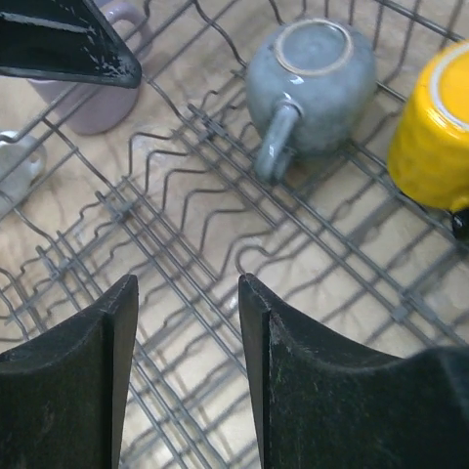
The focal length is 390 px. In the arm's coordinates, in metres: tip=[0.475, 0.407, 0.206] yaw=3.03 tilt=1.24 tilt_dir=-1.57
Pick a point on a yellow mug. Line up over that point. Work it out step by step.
Yellow mug: pixel (443, 147)
Going straight down, the gripper lands at: (257, 329)
Offset right in the picture ~ 0.133 m
Offset up in the picture ~ 0.096 m
Picture right, in the arm's axes = (cos(yaw), sin(yaw)) = (cos(3.03), sin(3.03)) = (-0.994, 0.111)
Picture up, in the arm's axes = (-sin(yaw), cos(yaw)) = (-0.111, -0.994)
Move = offset right * picture right + offset up * picture up = 0.133 * (-0.994, 0.111) + 0.096 * (-0.111, -0.994) = (-0.143, -0.081) m
Target = tip + move = (0.475, 0.407) + (-0.143, -0.081) = (0.332, 0.326) m
Length of the move = sqrt((-0.143)**2 + (-0.081)**2) = 0.164 m
Lined up before the move (within 0.02 m)? 0.164 >= 0.02, so no
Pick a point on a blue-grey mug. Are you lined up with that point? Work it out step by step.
Blue-grey mug: pixel (313, 70)
Going straight down, the gripper lands at: (257, 329)
Offset right in the picture ~ 0.063 m
Offset up in the picture ~ 0.159 m
Picture right, in the arm's axes = (cos(yaw), sin(yaw)) = (cos(3.03), sin(3.03)) = (-0.994, 0.111)
Picture up, in the arm's axes = (-sin(yaw), cos(yaw)) = (-0.111, -0.994)
Move = offset right * picture right + offset up * picture up = 0.063 * (-0.994, 0.111) + 0.159 * (-0.111, -0.994) = (-0.080, -0.151) m
Target = tip + move = (0.475, 0.407) + (-0.080, -0.151) = (0.395, 0.256) m
Length of the move = sqrt((-0.080)**2 + (-0.151)**2) = 0.171 m
Lined up (within 0.02 m)? 0.171 >= 0.02, so no
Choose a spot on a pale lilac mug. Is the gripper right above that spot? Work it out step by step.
Pale lilac mug: pixel (110, 105)
Going straight down, the gripper lands at: (257, 329)
Offset right in the picture ~ -0.135 m
Offset up in the picture ~ 0.230 m
Picture right, in the arm's axes = (cos(yaw), sin(yaw)) = (cos(3.03), sin(3.03)) = (-0.994, 0.111)
Picture up, in the arm's axes = (-sin(yaw), cos(yaw)) = (-0.111, -0.994)
Move = offset right * picture right + offset up * picture up = -0.135 * (-0.994, 0.111) + 0.230 * (-0.111, -0.994) = (0.109, -0.244) m
Target = tip + move = (0.475, 0.407) + (0.109, -0.244) = (0.584, 0.163) m
Length of the move = sqrt(0.109**2 + (-0.244)**2) = 0.267 m
Lined up (within 0.02 m)? 0.267 >= 0.02, so no
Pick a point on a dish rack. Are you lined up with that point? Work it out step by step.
Dish rack: pixel (180, 215)
Going straight down, the gripper lands at: (257, 329)
Offset right in the picture ~ -0.067 m
Offset up in the picture ~ 0.108 m
Picture right, in the arm's axes = (cos(yaw), sin(yaw)) = (cos(3.03), sin(3.03)) = (-0.994, 0.111)
Picture up, in the arm's axes = (-sin(yaw), cos(yaw)) = (-0.111, -0.994)
Move = offset right * picture right + offset up * picture up = -0.067 * (-0.994, 0.111) + 0.108 * (-0.111, -0.994) = (0.055, -0.115) m
Target = tip + move = (0.475, 0.407) + (0.055, -0.115) = (0.530, 0.292) m
Length of the move = sqrt(0.055**2 + (-0.115)**2) = 0.127 m
Lined up (within 0.02 m)? 0.127 >= 0.02, so no
